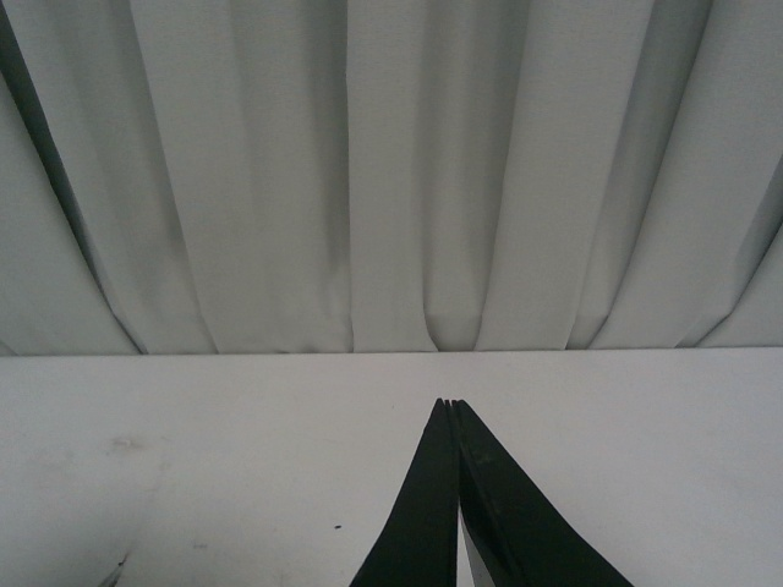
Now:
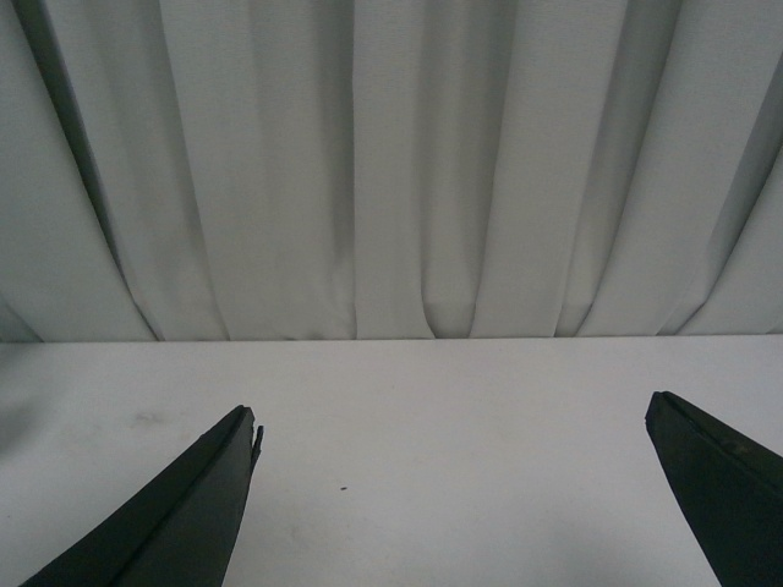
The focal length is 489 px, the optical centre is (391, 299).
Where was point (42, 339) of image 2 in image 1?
[15, 352]
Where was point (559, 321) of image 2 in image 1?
[572, 332]
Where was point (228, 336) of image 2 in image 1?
[215, 350]
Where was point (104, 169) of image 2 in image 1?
[72, 172]
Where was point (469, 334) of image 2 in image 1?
[474, 347]
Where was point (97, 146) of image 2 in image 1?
[63, 146]
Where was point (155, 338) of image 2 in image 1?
[138, 351]
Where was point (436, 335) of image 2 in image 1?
[439, 348]
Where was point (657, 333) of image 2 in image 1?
[676, 345]
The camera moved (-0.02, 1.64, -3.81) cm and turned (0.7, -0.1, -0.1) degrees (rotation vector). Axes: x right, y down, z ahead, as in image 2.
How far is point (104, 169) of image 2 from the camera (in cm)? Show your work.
Same point in image 1: (72, 172)
Lens distortion: small
Corrected for the turn = (72, 172) rotated by (-0.7, 0.1, 0.1) degrees = (74, 178)
Shift in x = 74 - 104 = -30 px
Pixels from centre = 74 - 391 = -317 px
Depth = (focal length · move right - pixels from centre · move ahead) / shift = (489 · (-0.02) - (-317) · (-3.81)) / (-30) = (-9.78 - 1207.77) / (-30) = -1217.55 / (-30) = 40.6 cm
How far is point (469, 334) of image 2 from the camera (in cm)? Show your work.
Same point in image 1: (474, 347)
Lens distortion: small
Corrected for the turn = (474, 347) rotated by (-0.7, 0.1, 0.1) degrees = (475, 353)
Shift in y = 353 - 334 = 19 px
Pixels from centre = 353 - 299 = 54 px
Depth = (focal length · move down - pixels from centre · move ahead) / shift = (489 · 1.64 - 54 · (-3.81)) / 19 = (801.96 - (-205.74)) / 19 = 1007.7 / 19 = 53.0 cm
